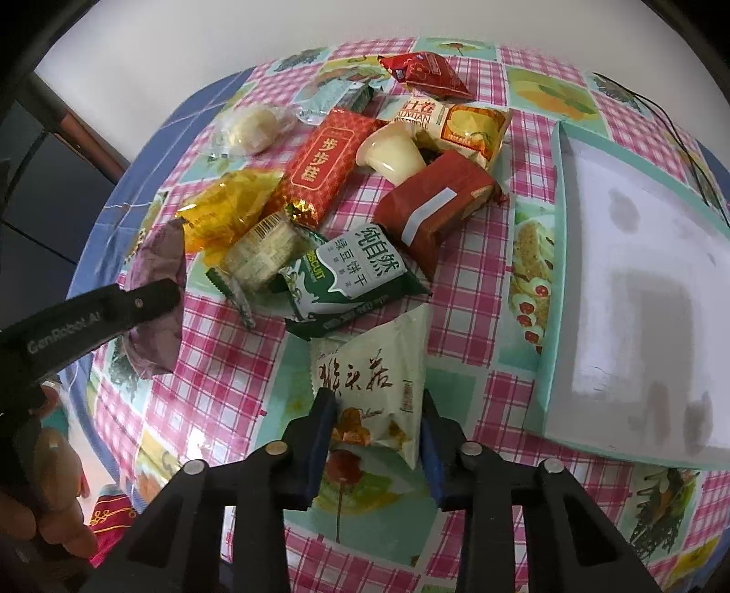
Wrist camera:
* **brown packet (x, y):** 437,200
* **pixel 360,285 vs the red packet at 319,159 nearer:** Pixel 360,285
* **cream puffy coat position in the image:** No cream puffy coat in this image
* **green biscuit packet position in the image:** 346,278
